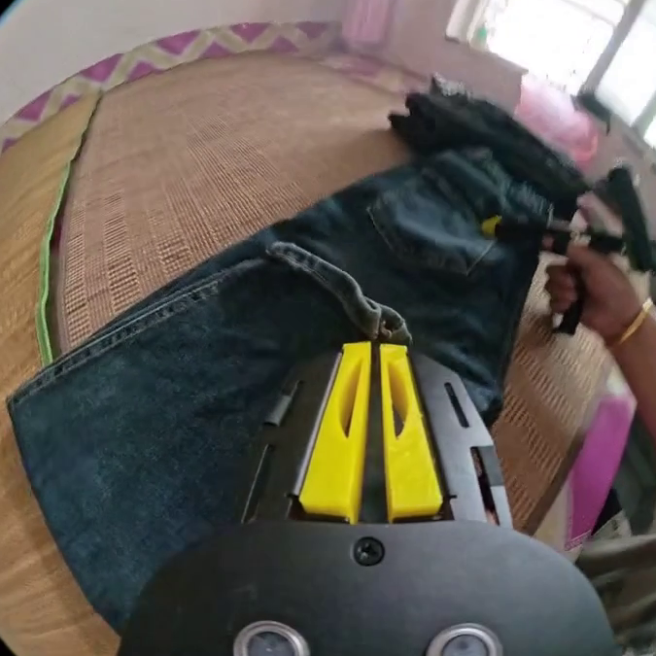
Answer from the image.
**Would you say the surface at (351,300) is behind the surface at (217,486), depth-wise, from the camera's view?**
yes

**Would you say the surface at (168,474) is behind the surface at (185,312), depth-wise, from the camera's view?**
no

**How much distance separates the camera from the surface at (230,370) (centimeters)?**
26.6cm

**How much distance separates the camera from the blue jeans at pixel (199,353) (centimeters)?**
27.0cm

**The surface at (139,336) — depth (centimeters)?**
26.6cm

